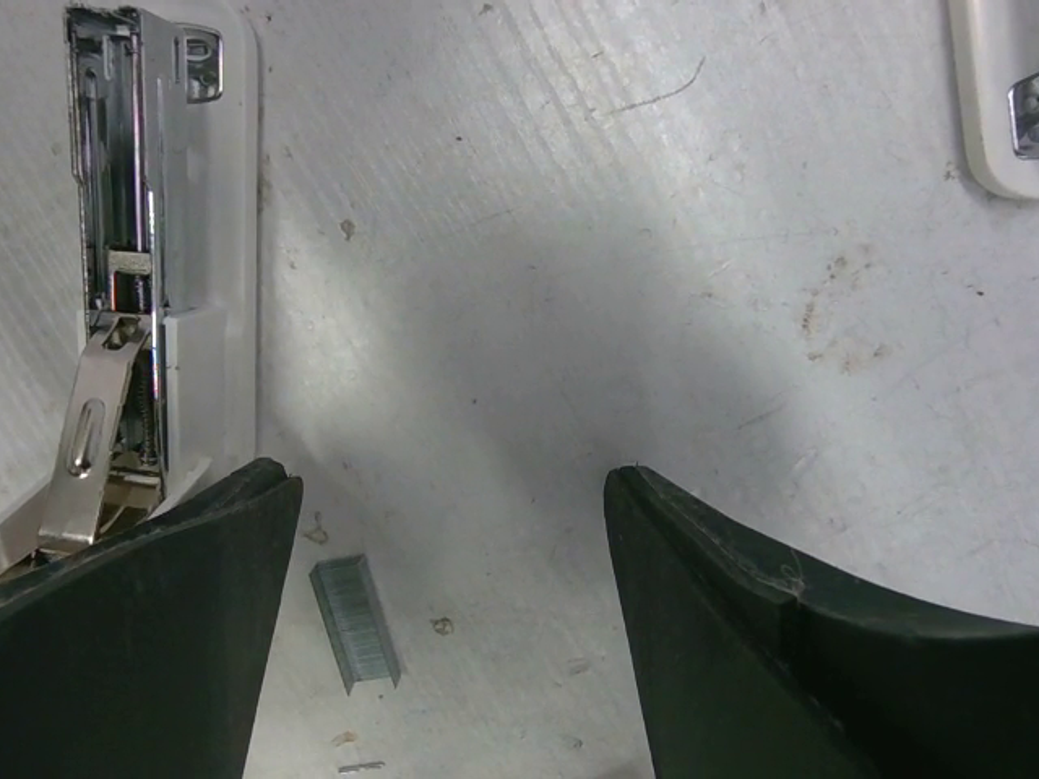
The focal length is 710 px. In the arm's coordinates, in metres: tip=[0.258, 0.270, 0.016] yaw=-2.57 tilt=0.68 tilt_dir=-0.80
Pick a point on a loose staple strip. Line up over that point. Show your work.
Loose staple strip: pixel (356, 620)
Spot straight below the gripper: (455, 460)
Offset right in the image ≈ -0.025 m
Offset up in the image ≈ -0.042 m
Image right, in the arm's axes = (cos(yaw), sin(yaw)) = (cos(-2.57), sin(-2.57)) = (-0.841, -0.541)
Image up, in the arm's axes = (-sin(yaw), cos(yaw)) = (0.541, -0.841)
Move = offset right × image right + offset up × image up = -0.025 × (-0.841, -0.541) + (-0.042) × (0.541, -0.841) = (-0.002, 0.049) m
Target = tip + move = (0.258, 0.270) + (-0.002, 0.049) = (0.256, 0.319) m
Distance to move = √((-0.002)² + 0.049²) = 0.049 m
Already lined up (within 0.02 m)? 0.049 ≥ 0.02, so no
